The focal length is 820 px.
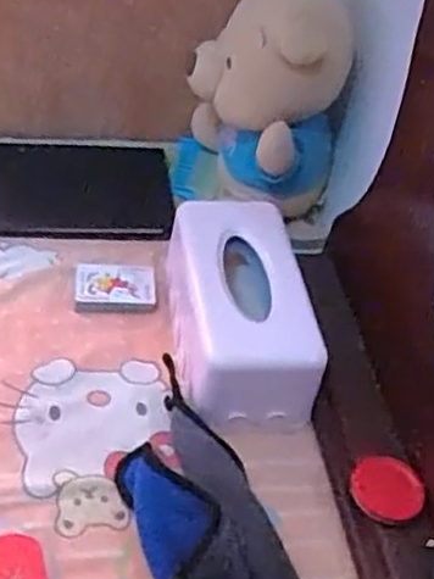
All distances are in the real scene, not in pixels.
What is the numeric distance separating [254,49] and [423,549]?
50.3 cm

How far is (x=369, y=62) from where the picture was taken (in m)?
0.903

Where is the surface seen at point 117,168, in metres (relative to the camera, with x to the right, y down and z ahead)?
(-0.134, -0.162, 1.082)

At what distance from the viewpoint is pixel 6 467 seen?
0.743 meters

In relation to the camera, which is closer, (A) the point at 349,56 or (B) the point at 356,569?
(B) the point at 356,569

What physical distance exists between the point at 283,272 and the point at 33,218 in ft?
1.129

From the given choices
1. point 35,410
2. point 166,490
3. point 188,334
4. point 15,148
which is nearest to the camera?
point 166,490

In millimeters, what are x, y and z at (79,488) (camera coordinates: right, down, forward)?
(-126, 181, 743)

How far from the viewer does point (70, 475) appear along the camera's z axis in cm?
74.8

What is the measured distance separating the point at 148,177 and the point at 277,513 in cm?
50.0

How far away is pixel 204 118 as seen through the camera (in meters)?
1.087

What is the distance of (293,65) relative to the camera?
2.674 feet

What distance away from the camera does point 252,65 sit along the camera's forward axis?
85.7 cm

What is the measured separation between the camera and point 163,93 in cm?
109.4

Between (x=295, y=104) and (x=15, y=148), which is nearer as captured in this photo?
(x=295, y=104)

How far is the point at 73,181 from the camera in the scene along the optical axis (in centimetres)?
106.9

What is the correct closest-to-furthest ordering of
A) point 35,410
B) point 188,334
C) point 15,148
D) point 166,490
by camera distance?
point 166,490, point 35,410, point 188,334, point 15,148

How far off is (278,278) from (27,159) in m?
0.423

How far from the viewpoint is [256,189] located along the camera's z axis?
0.994 meters

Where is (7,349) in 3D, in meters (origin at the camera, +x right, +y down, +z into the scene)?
(-0.219, 0.062, 0.840)

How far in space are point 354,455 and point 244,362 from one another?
140mm

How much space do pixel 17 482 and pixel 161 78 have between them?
0.584m

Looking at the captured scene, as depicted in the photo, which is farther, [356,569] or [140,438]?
[140,438]
